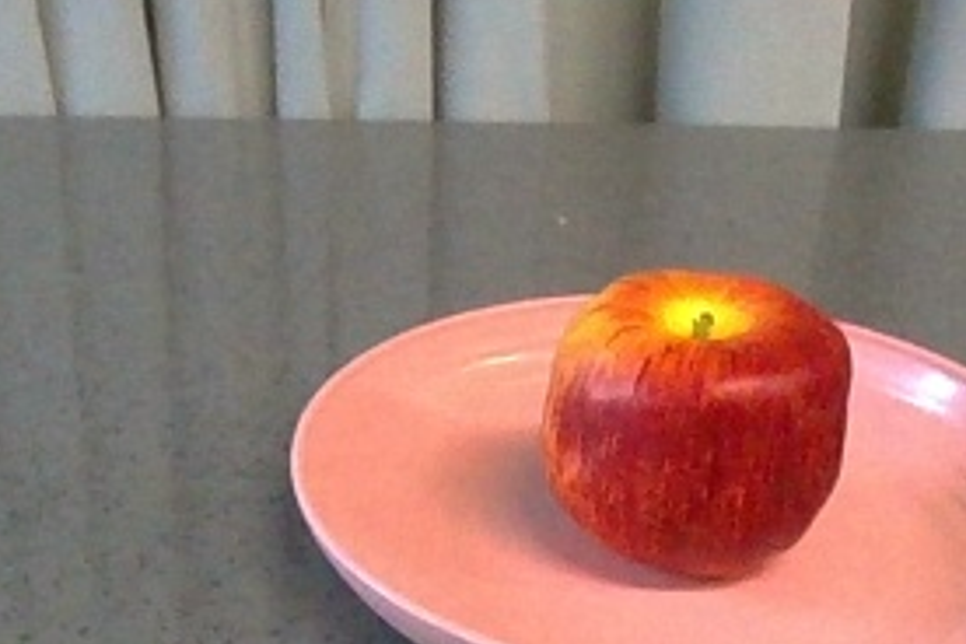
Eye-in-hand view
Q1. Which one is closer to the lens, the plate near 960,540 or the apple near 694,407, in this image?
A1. The apple is closer.

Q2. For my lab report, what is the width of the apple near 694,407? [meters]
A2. About 0.067 meters.

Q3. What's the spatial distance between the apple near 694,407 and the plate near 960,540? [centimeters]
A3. The distance is about 9.6 centimeters.

